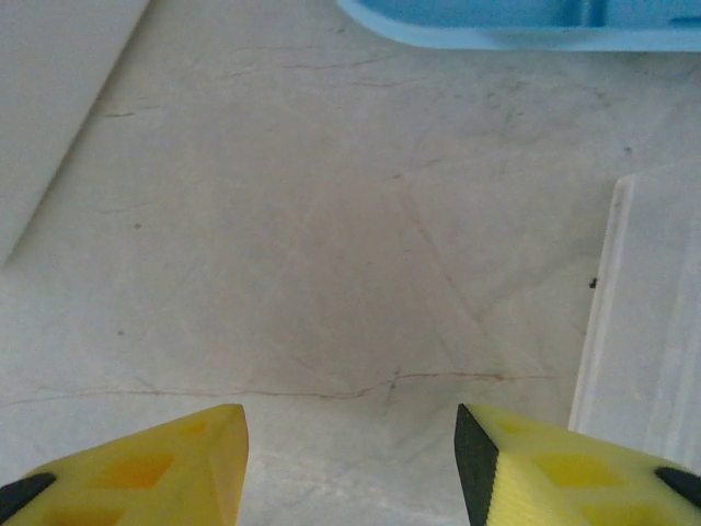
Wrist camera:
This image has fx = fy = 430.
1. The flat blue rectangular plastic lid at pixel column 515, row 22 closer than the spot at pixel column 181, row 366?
Yes
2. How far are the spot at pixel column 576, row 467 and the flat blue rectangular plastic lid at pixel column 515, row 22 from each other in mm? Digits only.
97
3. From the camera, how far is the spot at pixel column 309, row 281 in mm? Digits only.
116
